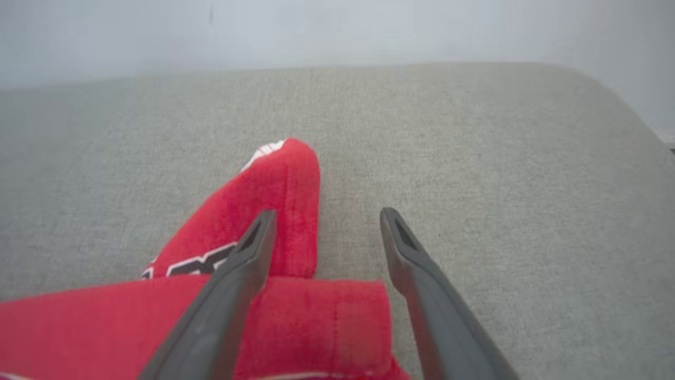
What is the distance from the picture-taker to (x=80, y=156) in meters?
0.183

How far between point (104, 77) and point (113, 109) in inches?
10.79

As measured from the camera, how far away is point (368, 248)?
0.144 metres

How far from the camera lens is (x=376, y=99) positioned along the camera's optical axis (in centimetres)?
22.3

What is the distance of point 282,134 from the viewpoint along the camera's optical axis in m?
0.193

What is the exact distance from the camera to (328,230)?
149 millimetres

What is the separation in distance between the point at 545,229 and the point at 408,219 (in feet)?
0.272

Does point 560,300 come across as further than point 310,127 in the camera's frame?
No

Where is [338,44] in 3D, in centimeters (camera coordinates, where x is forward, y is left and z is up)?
(37.2, 0.0, 24.2)

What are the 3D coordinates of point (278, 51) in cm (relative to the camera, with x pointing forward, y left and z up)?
(37.8, 9.0, 23.5)

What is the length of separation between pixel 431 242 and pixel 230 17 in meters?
0.390

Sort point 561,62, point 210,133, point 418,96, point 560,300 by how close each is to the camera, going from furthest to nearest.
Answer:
point 561,62
point 418,96
point 210,133
point 560,300

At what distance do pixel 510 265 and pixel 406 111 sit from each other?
13.8cm

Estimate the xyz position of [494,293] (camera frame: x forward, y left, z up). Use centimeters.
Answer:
(13.3, -8.2, -4.4)

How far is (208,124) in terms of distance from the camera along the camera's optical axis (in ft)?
0.663

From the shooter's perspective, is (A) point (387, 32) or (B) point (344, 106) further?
(A) point (387, 32)

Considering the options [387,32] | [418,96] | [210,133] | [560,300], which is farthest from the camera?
[387,32]

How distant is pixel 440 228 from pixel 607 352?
101 millimetres

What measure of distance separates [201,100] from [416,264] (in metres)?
0.234

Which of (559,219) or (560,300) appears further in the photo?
(559,219)

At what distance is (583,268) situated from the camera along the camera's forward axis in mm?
140

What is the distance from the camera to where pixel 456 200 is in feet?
0.529

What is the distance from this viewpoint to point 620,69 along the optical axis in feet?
1.313
